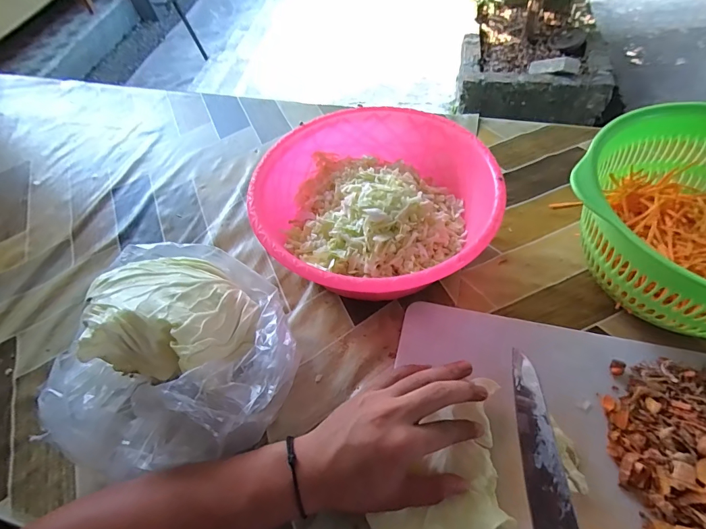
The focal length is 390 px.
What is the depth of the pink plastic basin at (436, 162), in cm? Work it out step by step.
Opposite edges: (246, 202), (506, 202)
Real size ≈ 27.7 cm
Size in the image = 506 - 246 = 260 px
Distance = focal length × real size / size in the image = 390 × 27.7 / 260 = 41.5 cm
